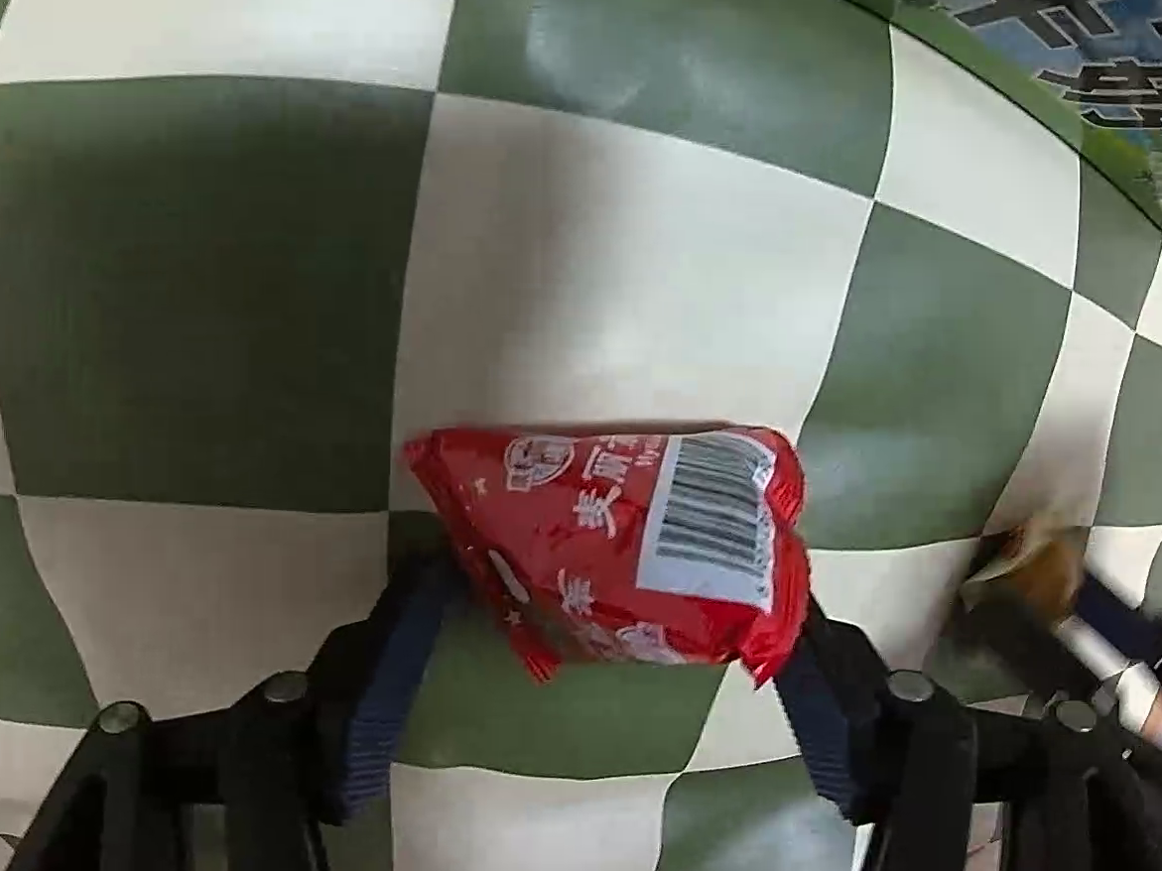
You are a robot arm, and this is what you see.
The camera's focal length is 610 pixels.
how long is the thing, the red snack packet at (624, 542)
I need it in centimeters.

5.5 cm.

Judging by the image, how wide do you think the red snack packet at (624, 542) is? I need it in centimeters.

Maybe 3.6 cm.

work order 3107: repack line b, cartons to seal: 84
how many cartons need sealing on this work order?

84 cartons

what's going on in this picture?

a red wrapped packet with a barcode sits between two dark gripper fingers over a green and white checkered surface, with another gripper blurry off to the right.

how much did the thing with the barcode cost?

can't tell, there's no price to be seen in the photo.

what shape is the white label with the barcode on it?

roughly rectangular

